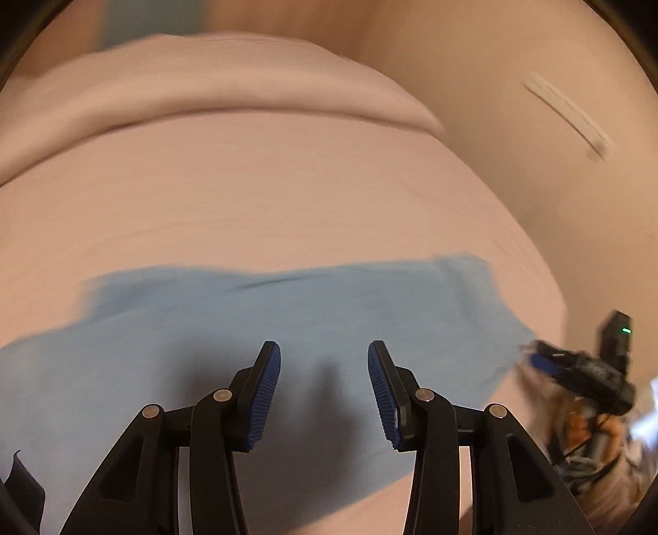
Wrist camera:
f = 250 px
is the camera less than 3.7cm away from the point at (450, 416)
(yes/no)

no

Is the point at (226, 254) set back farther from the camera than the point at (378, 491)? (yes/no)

yes

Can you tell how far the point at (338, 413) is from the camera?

about 16.5cm

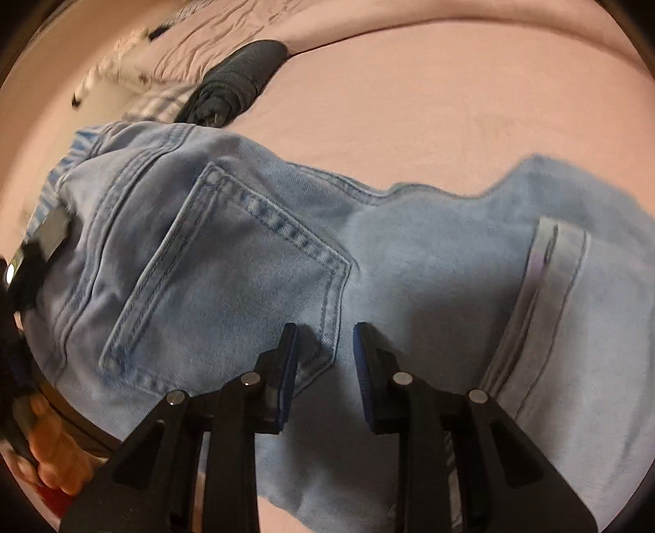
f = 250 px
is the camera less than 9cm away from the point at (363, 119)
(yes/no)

no

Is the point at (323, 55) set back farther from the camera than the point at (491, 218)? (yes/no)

yes

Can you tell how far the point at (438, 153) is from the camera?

about 14.0cm

